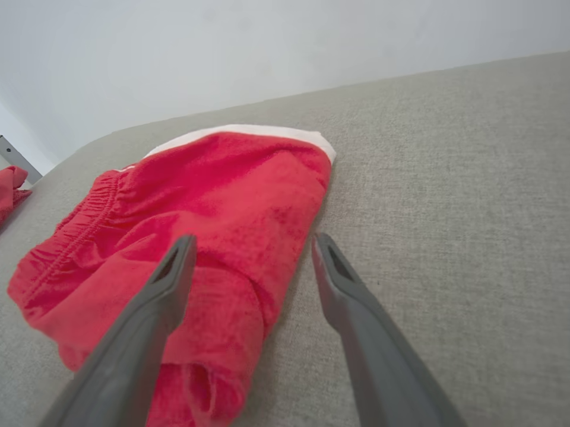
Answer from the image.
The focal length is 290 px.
Depth of the point at 5,345 from the viewer? (in cm)

approx. 17.8 centimeters

Ranking the point at 292,365 and the point at 187,162 by distance from the camera, which comes out farther?

the point at 187,162

Looking at this photo, what's the depth of the point at 279,184? (in cm)

approx. 15.8 centimeters

Quick one: the point at 300,261 nearer the lens than the point at 25,121? Yes or no?

yes

I'd like the distance from the camera to the point at 287,382. (in cm)

approx. 11.3 centimeters

What's the as-the-crow-flies distance from the point at 279,184 to the point at 292,365? (in cm)

approx. 8.9 centimeters

